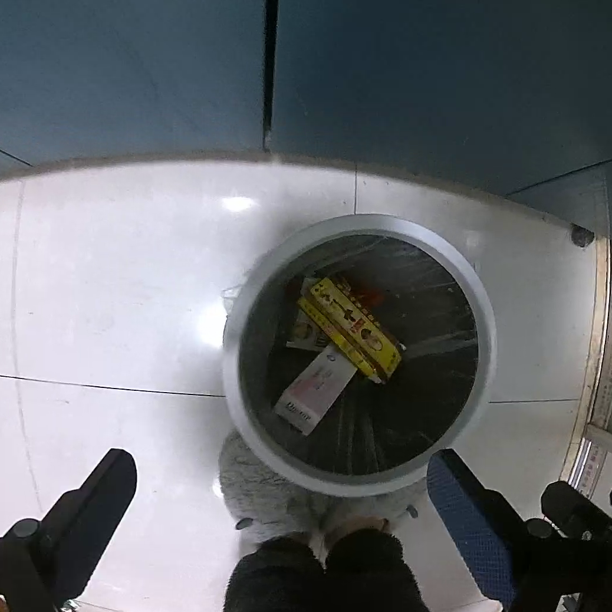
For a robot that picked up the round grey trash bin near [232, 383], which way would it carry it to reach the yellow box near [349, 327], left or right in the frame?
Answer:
Right
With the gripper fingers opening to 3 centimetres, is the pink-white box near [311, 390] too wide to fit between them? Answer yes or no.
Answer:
Yes
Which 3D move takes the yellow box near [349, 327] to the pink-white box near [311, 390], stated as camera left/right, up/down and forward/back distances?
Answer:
Left 5.0 centimetres; down 6.8 centimetres; back 4.7 centimetres
